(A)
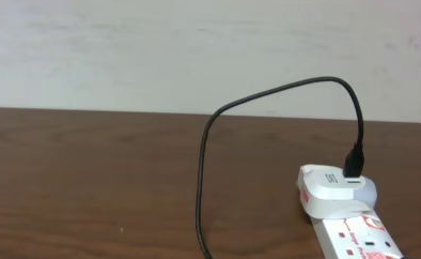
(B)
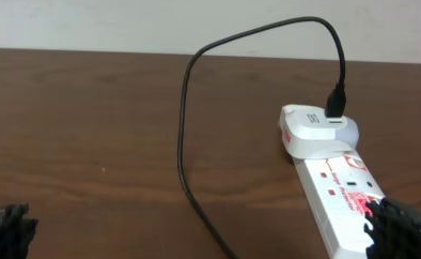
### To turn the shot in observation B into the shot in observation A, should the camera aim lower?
no

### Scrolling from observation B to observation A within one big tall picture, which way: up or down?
up

